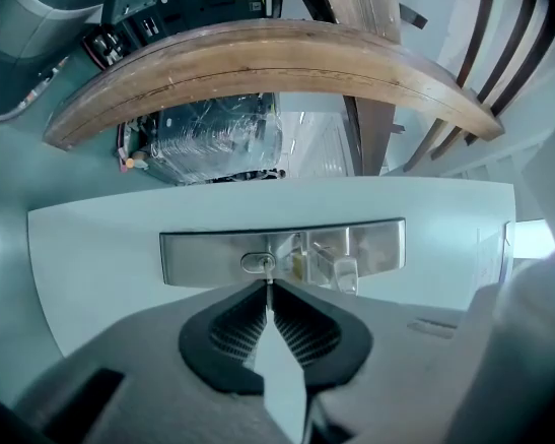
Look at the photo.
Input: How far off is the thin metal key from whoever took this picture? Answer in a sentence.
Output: The thin metal key has a depth from the camera of 10.5 centimetres.
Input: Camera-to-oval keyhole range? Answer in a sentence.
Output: The oval keyhole sits 16.1 centimetres from the camera.
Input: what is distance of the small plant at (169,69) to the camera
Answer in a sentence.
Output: The camera can't see the small plant from here.
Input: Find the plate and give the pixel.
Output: (363,245)
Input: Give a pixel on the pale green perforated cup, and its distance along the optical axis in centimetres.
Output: I don't see the pale green perforated cup anywhere in the frame.
